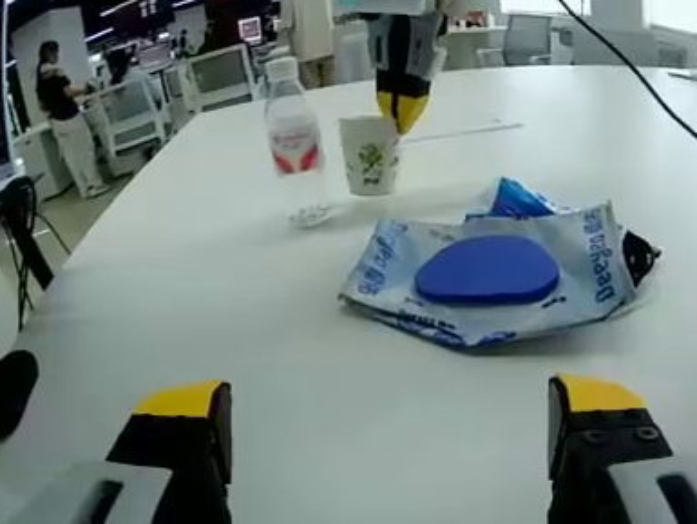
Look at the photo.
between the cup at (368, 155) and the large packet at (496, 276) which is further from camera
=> Probably the cup.
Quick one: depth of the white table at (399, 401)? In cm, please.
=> 21.7 centimetres from the camera.
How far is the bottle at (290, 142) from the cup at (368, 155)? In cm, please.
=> 8.1 centimetres
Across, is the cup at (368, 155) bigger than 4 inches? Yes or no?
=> no
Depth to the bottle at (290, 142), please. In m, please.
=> The bottle at (290, 142) sits about 0.360 metres away.
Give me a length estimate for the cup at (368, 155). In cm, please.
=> close to 8.5 centimetres
